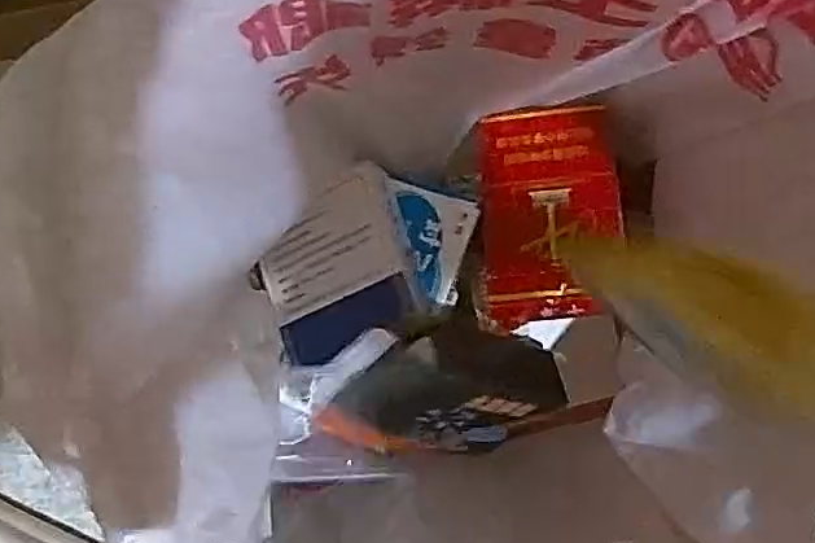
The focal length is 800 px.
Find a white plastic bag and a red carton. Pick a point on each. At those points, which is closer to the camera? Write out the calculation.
White plastic bag: at (767, 43), depth ≈ 20.9 cm
Red carton: at (544, 166), depth ≈ 31.7 cm
Comparison: 20.9 < 31.7
Answer: white plastic bag
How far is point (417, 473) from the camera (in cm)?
33.1
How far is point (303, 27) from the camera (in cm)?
19.1
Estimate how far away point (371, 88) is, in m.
0.252
